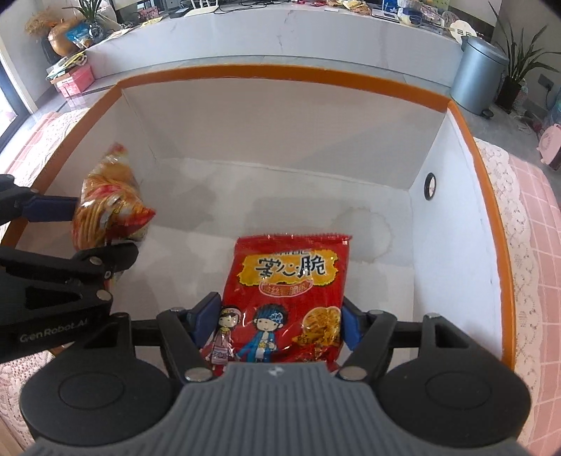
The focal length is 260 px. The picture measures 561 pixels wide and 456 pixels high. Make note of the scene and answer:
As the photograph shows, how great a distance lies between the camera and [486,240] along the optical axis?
103 mm

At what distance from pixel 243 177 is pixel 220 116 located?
0.229 feet

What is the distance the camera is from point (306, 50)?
1190mm

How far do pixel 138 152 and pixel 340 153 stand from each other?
21.0cm

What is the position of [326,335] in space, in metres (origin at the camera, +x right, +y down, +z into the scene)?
(0.021, 0.043, 0.109)

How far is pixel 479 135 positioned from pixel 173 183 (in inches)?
51.82

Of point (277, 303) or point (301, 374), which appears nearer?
point (301, 374)

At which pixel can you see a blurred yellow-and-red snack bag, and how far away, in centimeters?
(108,207), 13.3 centimeters

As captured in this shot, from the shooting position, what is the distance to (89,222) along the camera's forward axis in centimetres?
13.0

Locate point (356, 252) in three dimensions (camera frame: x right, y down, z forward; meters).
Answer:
(0.068, 0.013, 0.220)

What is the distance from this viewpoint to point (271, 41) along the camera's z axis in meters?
1.173

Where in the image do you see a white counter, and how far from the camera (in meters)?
(280,31), 1.106 meters

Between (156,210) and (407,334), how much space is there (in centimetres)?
25.1

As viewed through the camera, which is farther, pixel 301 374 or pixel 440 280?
pixel 440 280

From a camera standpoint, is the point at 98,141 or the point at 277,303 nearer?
the point at 277,303

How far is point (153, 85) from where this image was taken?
0.614ft

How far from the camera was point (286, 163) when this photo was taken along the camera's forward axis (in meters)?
0.249

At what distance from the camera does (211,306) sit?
114 millimetres

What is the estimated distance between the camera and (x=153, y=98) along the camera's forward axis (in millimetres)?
199

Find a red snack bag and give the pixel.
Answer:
(290,291)
